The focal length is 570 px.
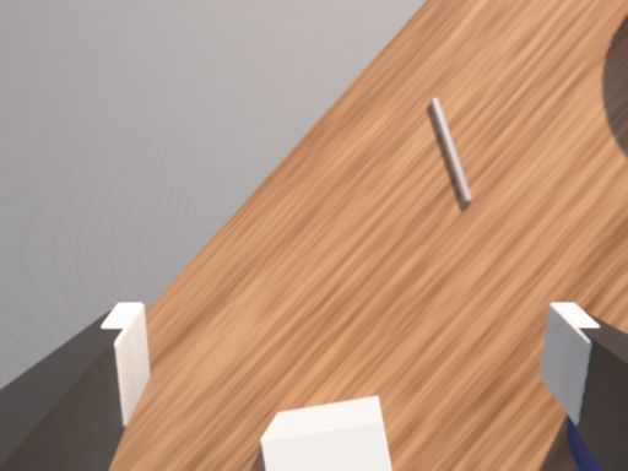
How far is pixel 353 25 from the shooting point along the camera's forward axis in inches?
45.09

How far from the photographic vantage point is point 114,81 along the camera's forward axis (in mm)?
1178

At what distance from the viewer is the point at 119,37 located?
1186 millimetres

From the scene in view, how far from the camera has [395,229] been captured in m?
0.231

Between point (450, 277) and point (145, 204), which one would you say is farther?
point (145, 204)

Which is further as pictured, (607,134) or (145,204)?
(145,204)

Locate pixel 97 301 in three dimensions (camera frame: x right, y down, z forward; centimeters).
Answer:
(-43.5, 13.2, 114.2)

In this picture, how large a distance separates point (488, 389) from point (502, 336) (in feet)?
0.070

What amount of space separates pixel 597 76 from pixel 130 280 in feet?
3.419

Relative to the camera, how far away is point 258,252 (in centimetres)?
23.5

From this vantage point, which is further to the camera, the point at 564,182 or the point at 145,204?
the point at 145,204

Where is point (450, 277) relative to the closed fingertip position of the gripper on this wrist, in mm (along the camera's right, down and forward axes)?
(47, -7, 98)

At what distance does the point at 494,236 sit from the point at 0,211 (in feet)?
3.911

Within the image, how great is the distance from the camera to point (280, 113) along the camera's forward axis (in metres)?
1.143

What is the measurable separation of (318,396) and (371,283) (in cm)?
5.0

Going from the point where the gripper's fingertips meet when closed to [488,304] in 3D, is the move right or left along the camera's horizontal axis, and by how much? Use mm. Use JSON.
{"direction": "right", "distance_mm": 62}

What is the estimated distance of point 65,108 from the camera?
3.880 ft

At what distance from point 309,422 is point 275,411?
0.104 ft

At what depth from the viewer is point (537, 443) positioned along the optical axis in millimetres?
219

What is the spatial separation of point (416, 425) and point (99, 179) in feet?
3.514

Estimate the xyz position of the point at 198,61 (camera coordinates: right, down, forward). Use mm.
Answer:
(-238, -356, 1167)

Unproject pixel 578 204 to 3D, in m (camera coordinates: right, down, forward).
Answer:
(0.105, -0.012, 0.226)

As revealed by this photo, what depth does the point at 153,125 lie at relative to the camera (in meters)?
1.163

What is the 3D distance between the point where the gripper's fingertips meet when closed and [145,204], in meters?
1.083
